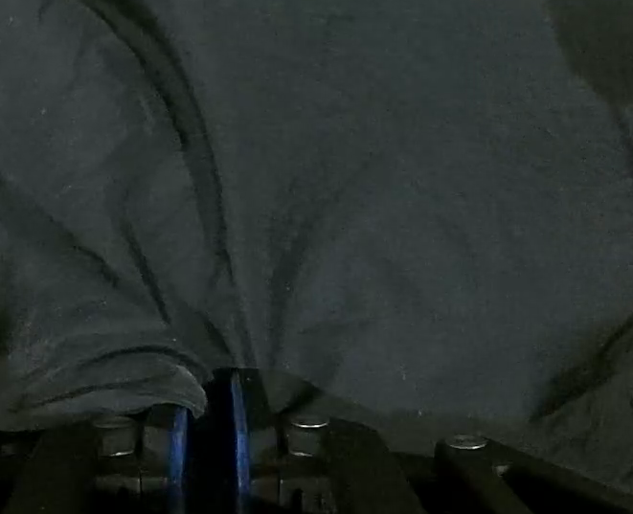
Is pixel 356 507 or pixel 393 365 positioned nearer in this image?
pixel 356 507

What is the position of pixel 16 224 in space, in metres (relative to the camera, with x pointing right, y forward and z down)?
(-0.059, 0.135, -0.006)

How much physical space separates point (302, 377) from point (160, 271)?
3.4cm

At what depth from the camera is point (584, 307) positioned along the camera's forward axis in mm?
150

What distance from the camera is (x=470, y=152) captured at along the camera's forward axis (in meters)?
0.159

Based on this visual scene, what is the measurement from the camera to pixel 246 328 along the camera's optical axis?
0.137 m

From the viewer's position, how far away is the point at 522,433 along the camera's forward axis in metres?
0.140

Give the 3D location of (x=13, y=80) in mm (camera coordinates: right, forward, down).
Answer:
(-65, 145, -39)

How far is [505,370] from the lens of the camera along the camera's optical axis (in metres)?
0.143

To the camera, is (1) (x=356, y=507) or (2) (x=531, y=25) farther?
(2) (x=531, y=25)

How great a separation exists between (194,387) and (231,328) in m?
0.015

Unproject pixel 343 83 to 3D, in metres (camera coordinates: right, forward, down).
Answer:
(0.006, 0.158, -0.038)

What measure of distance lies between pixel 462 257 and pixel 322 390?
0.132 feet

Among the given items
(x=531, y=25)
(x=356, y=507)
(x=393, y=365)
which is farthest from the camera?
(x=531, y=25)

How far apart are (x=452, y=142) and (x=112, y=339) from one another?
8.4 cm

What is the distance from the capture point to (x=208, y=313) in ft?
0.450

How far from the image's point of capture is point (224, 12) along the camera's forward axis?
15.8cm

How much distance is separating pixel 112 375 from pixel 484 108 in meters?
0.101

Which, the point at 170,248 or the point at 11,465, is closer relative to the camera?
the point at 11,465

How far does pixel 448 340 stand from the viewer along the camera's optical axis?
14.3cm

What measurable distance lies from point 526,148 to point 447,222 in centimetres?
2.9

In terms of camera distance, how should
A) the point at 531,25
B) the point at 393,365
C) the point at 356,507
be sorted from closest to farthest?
the point at 356,507
the point at 393,365
the point at 531,25

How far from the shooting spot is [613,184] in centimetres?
16.2
